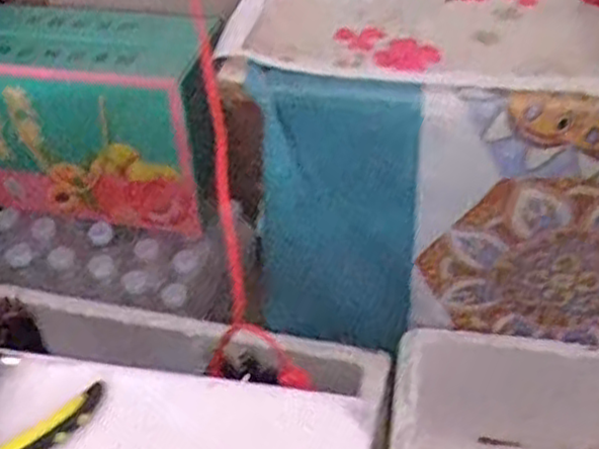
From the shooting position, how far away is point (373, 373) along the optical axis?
0.847 metres

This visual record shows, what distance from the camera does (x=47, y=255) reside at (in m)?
0.975

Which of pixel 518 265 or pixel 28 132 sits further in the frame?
pixel 28 132

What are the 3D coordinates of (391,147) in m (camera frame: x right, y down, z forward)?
(0.085, -0.071, 0.709)

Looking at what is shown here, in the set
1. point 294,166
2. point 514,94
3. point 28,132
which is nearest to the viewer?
point 514,94

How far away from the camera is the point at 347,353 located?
85.3 centimetres

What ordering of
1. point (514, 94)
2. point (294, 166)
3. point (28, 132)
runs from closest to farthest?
1. point (514, 94)
2. point (294, 166)
3. point (28, 132)

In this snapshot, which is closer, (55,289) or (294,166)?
(294,166)

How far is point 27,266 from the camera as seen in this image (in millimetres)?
959

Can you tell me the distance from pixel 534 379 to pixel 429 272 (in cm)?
18.9

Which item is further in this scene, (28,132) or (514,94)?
(28,132)

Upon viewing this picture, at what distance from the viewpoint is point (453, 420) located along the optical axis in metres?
0.959

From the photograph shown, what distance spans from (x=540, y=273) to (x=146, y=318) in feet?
1.470

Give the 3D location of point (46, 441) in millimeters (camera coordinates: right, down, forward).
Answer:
(-151, 129, 454)

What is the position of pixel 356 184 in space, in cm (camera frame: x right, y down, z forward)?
(5.7, -4.0, 75.9)

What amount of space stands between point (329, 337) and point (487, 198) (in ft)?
0.870

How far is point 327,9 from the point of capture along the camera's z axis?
0.817 meters

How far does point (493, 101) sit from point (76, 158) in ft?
1.721

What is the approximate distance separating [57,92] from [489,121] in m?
0.498

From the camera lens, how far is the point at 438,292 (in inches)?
33.88

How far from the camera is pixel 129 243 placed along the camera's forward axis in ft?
3.322

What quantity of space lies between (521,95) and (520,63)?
64 millimetres

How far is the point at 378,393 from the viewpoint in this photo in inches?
33.34
